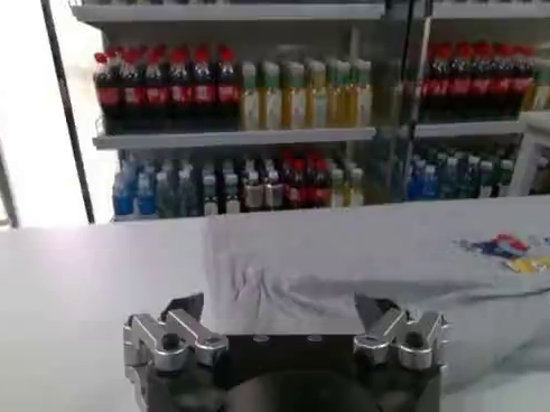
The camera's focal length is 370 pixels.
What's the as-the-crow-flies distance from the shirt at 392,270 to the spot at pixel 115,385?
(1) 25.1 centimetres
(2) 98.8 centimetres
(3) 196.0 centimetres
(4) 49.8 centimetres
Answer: 1
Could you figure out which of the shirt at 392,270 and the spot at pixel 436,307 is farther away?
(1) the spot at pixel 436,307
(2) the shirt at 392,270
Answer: 2
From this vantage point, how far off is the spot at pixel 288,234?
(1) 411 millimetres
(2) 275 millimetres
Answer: 1
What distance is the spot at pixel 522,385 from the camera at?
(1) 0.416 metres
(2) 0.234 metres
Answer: 2
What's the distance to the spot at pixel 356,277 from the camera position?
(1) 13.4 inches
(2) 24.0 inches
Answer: 1
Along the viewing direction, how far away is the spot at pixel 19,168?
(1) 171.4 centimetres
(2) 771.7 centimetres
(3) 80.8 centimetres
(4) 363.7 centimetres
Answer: 1
